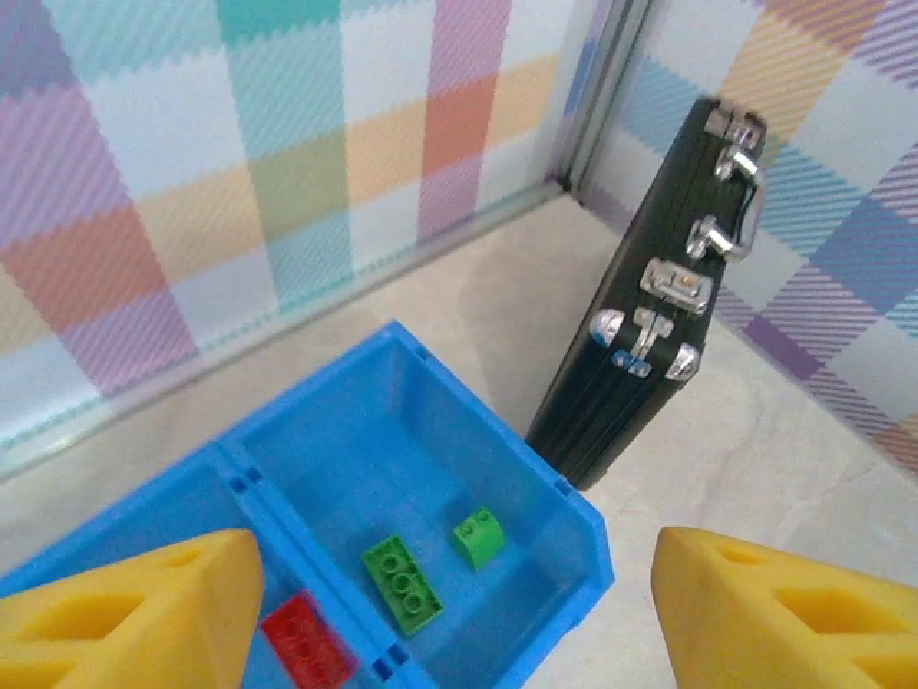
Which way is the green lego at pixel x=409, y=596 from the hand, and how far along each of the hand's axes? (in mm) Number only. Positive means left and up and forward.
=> (30, -261, 212)
